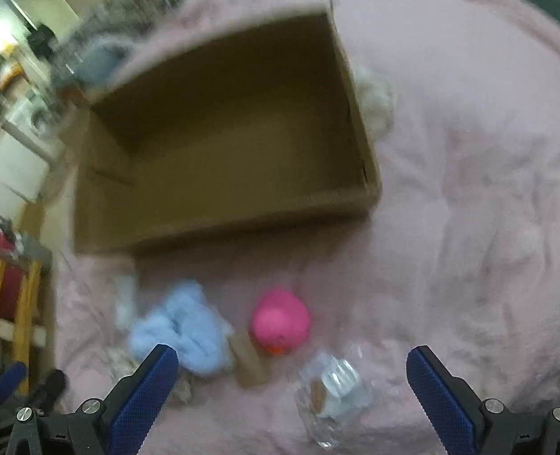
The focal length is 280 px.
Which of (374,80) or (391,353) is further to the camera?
(374,80)

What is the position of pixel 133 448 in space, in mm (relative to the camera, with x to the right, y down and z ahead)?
(-47, 64, 54)

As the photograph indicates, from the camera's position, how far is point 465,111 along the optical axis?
0.267 metres

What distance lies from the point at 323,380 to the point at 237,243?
0.503 feet

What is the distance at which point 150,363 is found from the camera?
0.085 metres

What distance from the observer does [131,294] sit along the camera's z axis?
24.8 centimetres

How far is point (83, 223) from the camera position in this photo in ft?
0.784

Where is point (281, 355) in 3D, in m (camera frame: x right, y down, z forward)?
(0.000, 0.098, 0.197)

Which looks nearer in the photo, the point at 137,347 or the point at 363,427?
the point at 363,427

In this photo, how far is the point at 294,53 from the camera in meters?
0.248

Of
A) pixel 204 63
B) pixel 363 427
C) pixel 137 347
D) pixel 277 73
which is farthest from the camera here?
pixel 277 73

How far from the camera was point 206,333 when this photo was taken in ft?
0.607

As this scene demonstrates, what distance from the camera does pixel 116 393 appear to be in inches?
2.52

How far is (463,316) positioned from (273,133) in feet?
0.835

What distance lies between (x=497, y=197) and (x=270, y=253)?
22.5 centimetres

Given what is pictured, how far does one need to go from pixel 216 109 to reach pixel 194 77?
5.7 cm

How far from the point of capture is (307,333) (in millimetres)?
195

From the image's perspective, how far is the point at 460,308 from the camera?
17.1 centimetres

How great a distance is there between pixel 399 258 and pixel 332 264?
5.5cm

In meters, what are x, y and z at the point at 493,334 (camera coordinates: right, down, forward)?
(0.158, 0.072, 0.146)

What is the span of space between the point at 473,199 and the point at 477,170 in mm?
44

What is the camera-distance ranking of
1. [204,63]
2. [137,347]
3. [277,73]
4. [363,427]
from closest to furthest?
1. [363,427]
2. [137,347]
3. [204,63]
4. [277,73]
